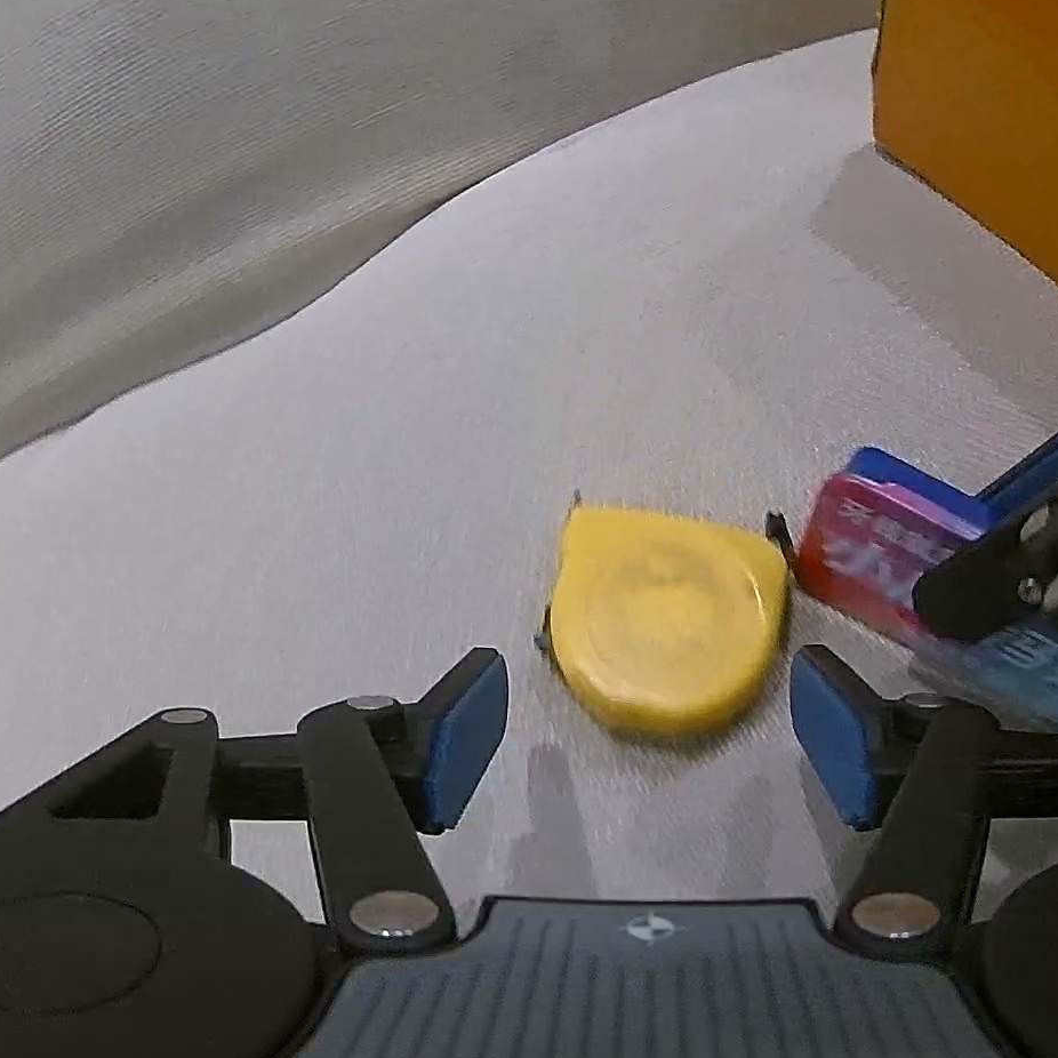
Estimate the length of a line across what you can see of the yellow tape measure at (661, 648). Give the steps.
Physical size: about 5.0 cm
Edge pixels: (645, 740), (686, 516)
Size in pixels = sqrt((686 - 645)^2 + (740 - 516)^2) = 228 px
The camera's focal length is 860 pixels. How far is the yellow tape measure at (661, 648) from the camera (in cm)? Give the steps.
Distance from the camera = focal length * physical size / size in pixels = 860 * 5.0 / 228 = 18.9 cm
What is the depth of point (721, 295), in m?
0.26
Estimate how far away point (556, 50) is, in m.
0.32
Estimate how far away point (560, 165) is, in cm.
31.1
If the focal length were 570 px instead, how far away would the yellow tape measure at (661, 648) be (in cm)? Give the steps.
Distance from the camera = focal length * physical size / size in pixels = 570 * 5.0 / 228 = 12.5 cm
